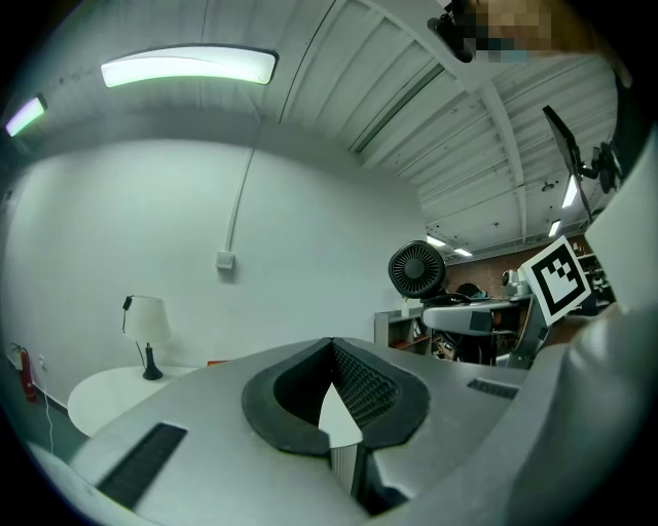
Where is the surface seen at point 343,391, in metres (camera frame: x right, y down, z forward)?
(0.009, 0.088, 0.086)

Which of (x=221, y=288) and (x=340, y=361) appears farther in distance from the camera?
(x=221, y=288)

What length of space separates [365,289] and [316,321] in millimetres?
434

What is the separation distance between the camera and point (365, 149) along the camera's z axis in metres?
1.296

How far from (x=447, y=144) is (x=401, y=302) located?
1660 mm

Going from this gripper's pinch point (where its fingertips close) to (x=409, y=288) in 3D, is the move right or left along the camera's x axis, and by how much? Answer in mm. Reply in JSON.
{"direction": "right", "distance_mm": 92}

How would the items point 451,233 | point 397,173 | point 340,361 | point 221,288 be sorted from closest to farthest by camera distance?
point 340,361 < point 221,288 < point 397,173 < point 451,233

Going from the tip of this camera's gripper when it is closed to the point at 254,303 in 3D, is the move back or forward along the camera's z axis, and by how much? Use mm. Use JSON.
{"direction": "forward", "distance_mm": 659}

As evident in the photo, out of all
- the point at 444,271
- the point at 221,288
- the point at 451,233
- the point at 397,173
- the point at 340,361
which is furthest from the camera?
the point at 451,233

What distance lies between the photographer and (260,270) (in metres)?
0.813

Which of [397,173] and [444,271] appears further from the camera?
[397,173]

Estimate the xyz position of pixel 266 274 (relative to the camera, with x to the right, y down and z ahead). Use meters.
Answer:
(-0.351, 0.068, 0.825)

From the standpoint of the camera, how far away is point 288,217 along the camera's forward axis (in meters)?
0.937

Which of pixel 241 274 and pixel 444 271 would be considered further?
pixel 241 274

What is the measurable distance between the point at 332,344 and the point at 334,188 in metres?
1.227

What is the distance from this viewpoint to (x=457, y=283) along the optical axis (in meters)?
4.402

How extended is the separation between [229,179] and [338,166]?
2.858 ft

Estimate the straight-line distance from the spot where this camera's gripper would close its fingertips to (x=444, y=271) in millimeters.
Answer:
144

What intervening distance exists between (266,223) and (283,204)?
0.558 ft

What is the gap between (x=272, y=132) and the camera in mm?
979

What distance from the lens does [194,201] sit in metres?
0.688

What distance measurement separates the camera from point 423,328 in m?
1.255

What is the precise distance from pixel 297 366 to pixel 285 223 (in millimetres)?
935

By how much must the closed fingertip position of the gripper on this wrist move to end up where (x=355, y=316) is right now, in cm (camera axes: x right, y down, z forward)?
(16.9, 32.6, 92.6)

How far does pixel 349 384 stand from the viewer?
0.271 feet

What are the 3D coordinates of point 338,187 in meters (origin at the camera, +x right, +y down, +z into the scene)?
(0.072, -0.605, 1.168)

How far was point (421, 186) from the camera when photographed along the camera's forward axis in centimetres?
178.9
